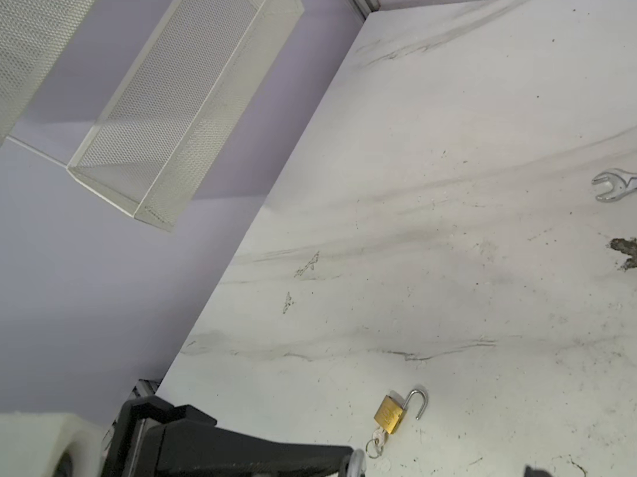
Question: distance from camera to the spot at pixel x=381, y=32? Use centimetres. Roughly is fine. Reply in plain English.
Answer: 66 cm or so.

Question: Give a pixel on a small brass padlock, and its distance along the optical axis in centimetres.
Answer: x=391, y=413, 36 cm

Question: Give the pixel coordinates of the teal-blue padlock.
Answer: I don't see the teal-blue padlock anywhere in the frame.

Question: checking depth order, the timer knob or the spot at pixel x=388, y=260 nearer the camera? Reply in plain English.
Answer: The camera can't see the timer knob from here.

